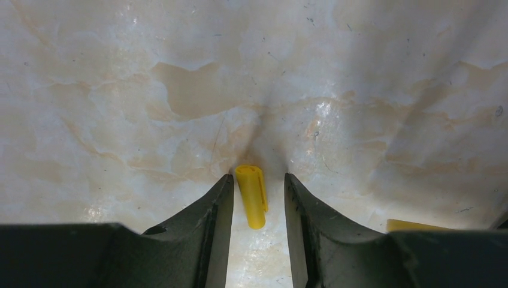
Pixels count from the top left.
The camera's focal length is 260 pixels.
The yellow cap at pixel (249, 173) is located 0.008m from the end effector's fingertips.
